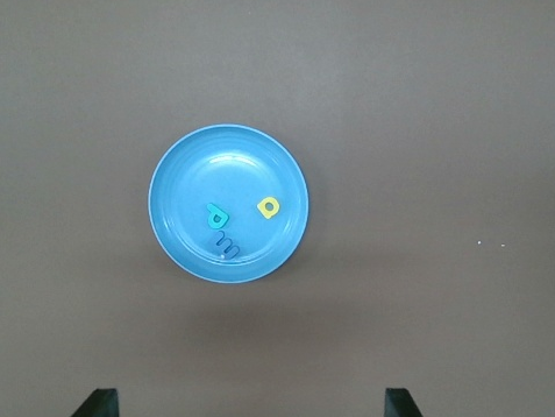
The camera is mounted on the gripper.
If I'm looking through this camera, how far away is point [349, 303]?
60.0 cm, roughly.
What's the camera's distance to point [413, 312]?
That's 60.3 cm.
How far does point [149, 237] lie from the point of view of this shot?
58.6 cm or so.
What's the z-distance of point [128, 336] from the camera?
Its depth is about 60.3 cm.
